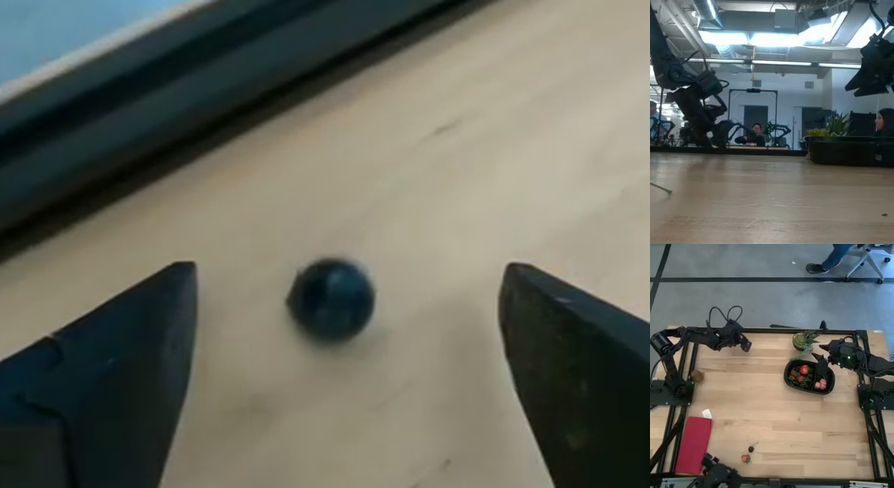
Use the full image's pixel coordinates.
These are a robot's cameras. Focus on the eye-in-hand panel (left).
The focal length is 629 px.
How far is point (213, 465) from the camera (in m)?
0.11
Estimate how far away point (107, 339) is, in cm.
7.4
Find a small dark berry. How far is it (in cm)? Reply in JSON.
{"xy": [331, 299], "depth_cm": 10.9}
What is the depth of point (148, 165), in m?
0.12
